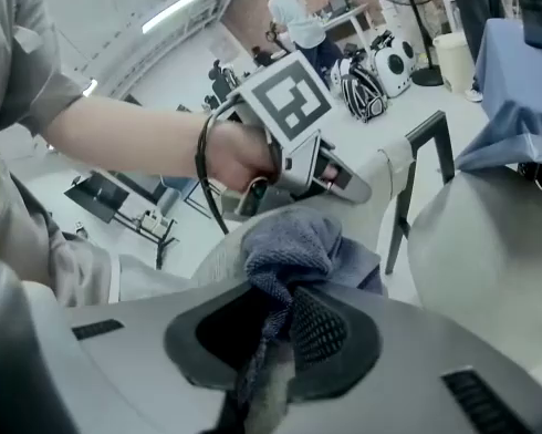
What is the distance between the camera and the point at (195, 163)? A rough figure will do. -> 6 in
What is the distance between the camera and the point at (342, 204)? A rough figure will do. -> 8 in
What is the distance between the camera and the point at (379, 146)? A rough figure will do. -> 38 in
